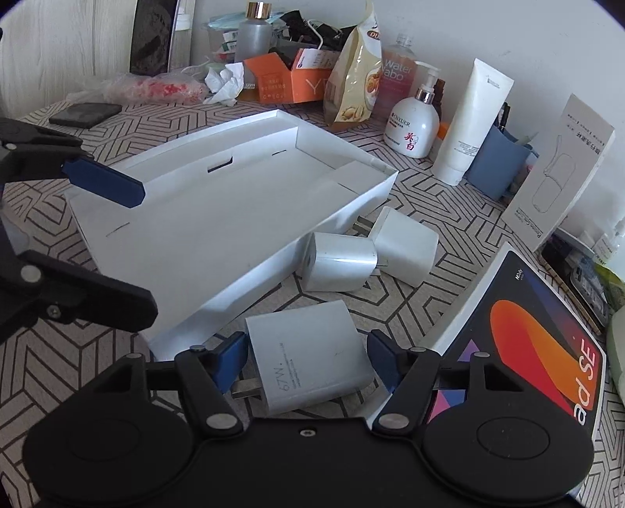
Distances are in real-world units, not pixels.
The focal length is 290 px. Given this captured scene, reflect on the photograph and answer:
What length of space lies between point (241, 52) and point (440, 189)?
14.98 inches

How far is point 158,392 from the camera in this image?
0.438 ft

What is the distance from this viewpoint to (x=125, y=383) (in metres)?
0.07

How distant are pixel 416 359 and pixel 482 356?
2.4 centimetres

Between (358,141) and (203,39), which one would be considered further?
(203,39)

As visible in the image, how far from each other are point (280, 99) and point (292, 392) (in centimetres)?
41.8

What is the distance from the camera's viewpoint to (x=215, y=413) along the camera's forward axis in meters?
0.06

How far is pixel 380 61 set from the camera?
31.2 centimetres

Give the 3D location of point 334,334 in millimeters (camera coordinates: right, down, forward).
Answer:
(14, 31, 143)

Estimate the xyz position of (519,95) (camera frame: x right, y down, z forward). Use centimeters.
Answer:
(33.2, -27.6, 29.8)

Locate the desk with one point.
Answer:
[47,364]

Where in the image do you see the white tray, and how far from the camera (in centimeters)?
(219, 231), 18.6 centimeters

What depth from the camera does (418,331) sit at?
0.658 feet

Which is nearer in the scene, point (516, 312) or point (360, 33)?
point (516, 312)

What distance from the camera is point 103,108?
1.144ft

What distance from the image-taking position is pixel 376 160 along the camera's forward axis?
273 millimetres

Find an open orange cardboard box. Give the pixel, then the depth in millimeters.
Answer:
(282, 80), 369 millimeters

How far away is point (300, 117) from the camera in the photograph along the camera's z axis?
0.41 metres

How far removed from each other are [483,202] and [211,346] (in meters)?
0.40

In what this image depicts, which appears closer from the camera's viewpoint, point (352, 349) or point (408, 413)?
point (408, 413)
